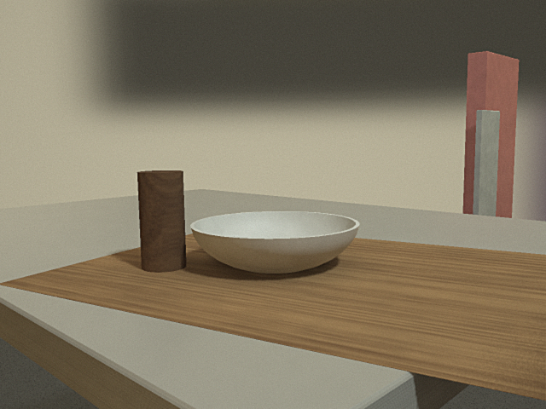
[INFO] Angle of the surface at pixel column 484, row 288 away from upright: 90°
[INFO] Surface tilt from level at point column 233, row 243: 73°
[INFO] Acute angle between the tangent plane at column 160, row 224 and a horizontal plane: 90°
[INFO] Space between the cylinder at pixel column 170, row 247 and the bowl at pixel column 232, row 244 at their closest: 5 millimeters
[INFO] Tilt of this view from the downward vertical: 83°
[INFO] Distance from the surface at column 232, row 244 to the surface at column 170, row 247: 66 millimeters
